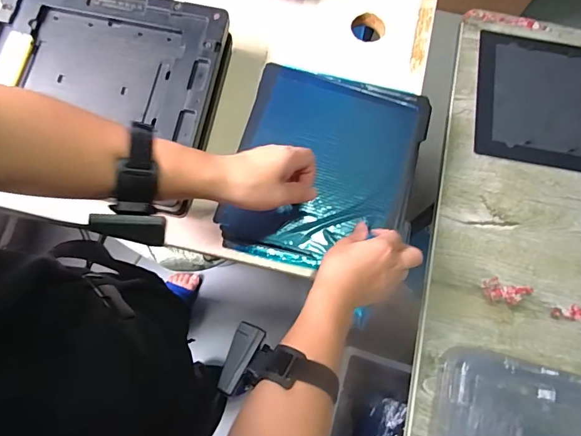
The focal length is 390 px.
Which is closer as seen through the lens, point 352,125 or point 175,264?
point 352,125

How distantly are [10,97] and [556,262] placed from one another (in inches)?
26.99

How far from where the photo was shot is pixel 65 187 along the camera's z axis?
332 millimetres

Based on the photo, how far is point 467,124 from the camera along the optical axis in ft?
2.114

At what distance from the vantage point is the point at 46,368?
1.175 feet

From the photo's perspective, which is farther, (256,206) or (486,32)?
(486,32)

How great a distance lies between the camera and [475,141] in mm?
636

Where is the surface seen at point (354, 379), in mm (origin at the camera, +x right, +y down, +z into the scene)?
(186, 472, 1145)

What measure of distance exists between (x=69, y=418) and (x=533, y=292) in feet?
1.960

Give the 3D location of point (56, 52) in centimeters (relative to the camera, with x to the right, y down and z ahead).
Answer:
(-30.2, -21.3, 50.4)

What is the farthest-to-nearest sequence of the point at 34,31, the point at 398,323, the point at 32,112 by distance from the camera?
the point at 398,323 > the point at 34,31 > the point at 32,112

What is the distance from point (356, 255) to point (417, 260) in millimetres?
78

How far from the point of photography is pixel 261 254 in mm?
510

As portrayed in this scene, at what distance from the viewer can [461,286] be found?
57.1 cm

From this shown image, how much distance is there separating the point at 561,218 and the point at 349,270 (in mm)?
404

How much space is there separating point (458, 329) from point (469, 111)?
348mm

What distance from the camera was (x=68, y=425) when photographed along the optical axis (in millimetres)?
348

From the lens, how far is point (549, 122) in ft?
2.111

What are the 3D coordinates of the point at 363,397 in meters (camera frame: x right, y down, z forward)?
(0.203, 0.504, 1.100)

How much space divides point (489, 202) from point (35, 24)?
679 millimetres

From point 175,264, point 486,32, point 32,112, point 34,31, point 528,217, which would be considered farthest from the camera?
point 175,264

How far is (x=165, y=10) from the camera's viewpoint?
0.510 meters

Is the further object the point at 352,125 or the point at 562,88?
the point at 562,88
